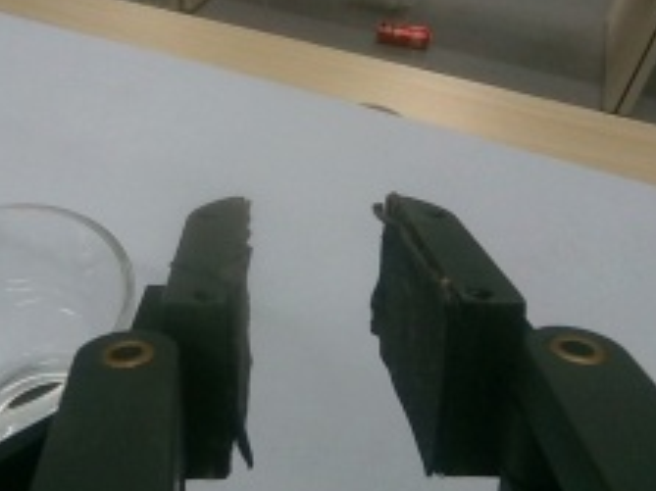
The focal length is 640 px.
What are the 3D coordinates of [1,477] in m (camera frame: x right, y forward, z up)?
(-0.032, 0.061, -0.023)

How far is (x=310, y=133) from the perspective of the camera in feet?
1.178

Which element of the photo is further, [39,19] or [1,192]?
[39,19]

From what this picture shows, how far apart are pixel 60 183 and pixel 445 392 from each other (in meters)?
0.281

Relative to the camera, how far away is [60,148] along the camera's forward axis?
0.330 metres

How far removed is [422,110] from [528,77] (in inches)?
56.91

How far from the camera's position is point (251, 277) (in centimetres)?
28.4

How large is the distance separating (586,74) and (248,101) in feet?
5.405

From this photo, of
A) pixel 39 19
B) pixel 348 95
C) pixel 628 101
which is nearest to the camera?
pixel 348 95

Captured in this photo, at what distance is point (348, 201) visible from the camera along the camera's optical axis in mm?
325

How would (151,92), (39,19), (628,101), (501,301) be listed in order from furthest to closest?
(628,101) > (39,19) > (151,92) > (501,301)

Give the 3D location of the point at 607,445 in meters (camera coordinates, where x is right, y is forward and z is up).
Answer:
(0.024, 0.058, -0.017)

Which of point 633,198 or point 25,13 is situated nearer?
point 633,198

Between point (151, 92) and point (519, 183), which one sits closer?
point (519, 183)

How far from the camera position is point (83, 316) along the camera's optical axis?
202mm

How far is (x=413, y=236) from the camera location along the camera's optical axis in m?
0.091

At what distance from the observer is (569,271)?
1.009 feet

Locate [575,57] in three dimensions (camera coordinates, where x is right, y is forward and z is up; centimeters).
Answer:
(69.4, 185.9, 53.6)

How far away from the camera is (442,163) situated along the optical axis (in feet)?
1.159

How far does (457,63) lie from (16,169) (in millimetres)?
1606

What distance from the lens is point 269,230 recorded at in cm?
30.5
